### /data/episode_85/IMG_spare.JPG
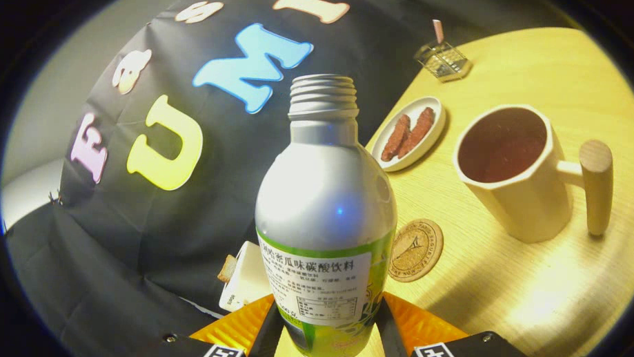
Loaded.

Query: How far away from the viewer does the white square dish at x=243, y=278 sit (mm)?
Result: 355mm.
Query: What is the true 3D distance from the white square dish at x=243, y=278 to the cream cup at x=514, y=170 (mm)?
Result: 439mm.
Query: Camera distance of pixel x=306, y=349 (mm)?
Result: 102mm.
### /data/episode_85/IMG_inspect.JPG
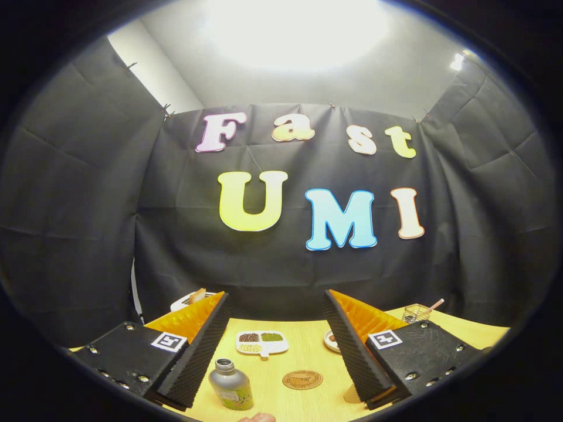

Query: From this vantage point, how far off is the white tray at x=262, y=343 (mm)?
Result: 445mm.
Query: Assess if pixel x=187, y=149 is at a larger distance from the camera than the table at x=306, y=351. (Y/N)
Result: Y.
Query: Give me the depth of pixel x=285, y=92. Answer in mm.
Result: 1987mm.
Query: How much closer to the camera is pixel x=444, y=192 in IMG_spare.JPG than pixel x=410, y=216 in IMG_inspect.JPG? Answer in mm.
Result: 551mm.
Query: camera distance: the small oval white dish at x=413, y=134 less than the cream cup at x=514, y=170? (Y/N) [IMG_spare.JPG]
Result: N.
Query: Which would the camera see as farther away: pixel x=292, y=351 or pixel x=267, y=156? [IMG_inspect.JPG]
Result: Pixel x=267, y=156.
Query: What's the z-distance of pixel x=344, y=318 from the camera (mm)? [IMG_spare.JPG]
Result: 86mm.
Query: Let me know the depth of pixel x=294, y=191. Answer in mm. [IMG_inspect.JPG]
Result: 851mm.
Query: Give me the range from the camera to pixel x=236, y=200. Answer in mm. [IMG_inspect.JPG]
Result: 825mm.
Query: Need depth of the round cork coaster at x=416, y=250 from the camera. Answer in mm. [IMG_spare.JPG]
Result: 255mm.
